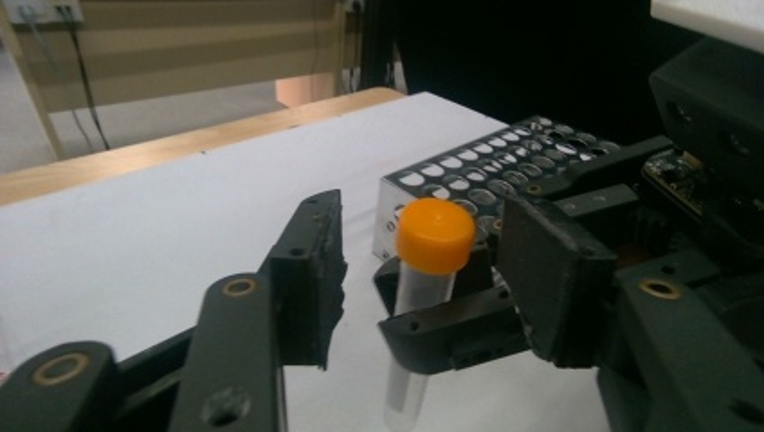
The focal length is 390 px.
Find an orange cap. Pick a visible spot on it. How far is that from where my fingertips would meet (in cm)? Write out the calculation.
Where the fingertips would meet: pixel (416, 222), depth ≈ 11.2 cm
Orange cap: pixel (436, 224), depth ≈ 11.0 cm
Forward = object depth - fingertip depth = 11.0 - 11.2 = -0.2 cm
Right of the fingertips ≈ 0.6 cm
Down from the fingertips ≈ 0.0 cm
Straight-line distance = sqrt(forward^2 + right^2 + down^2) = sqrt((-0.2)^2 + 0.6^2 + 0.0^2) = 0.6 cm
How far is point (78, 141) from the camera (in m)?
1.371
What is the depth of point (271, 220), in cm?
35.3
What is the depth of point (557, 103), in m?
1.056
